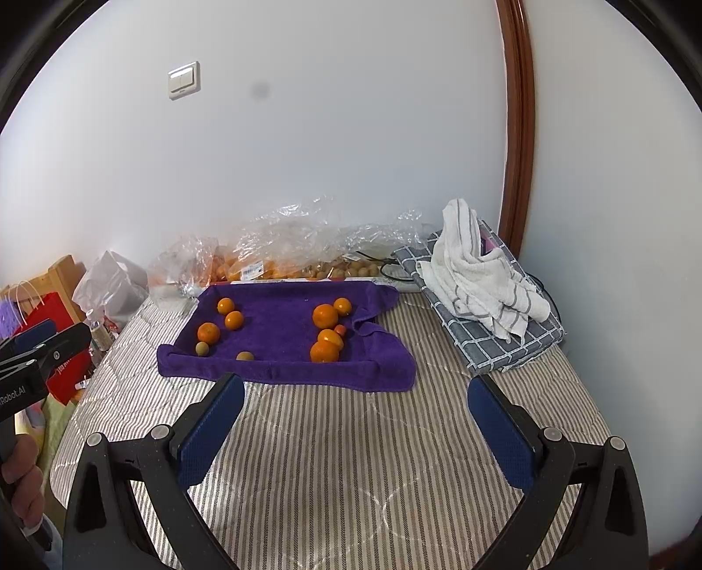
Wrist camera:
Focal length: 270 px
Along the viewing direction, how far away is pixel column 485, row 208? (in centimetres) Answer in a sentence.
Seen from the camera, pixel column 485, row 208 lies at a depth of 62.0 cm.
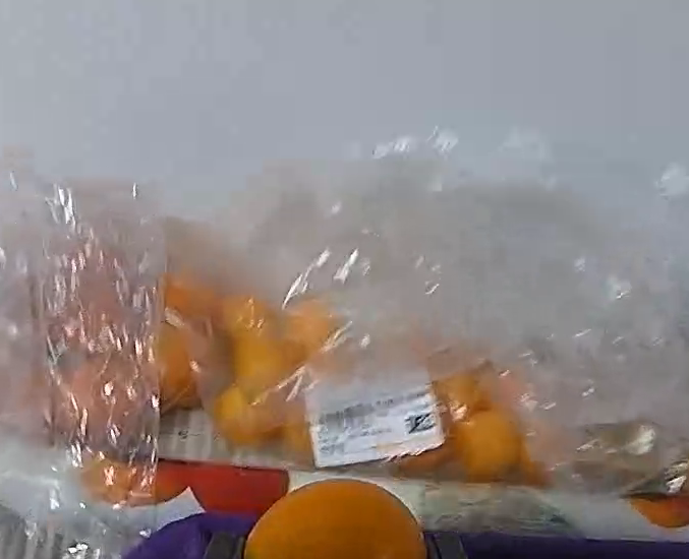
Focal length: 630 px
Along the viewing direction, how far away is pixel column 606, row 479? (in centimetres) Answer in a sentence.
Seen from the camera, pixel column 606, row 479 lies at a depth of 28.0 cm.
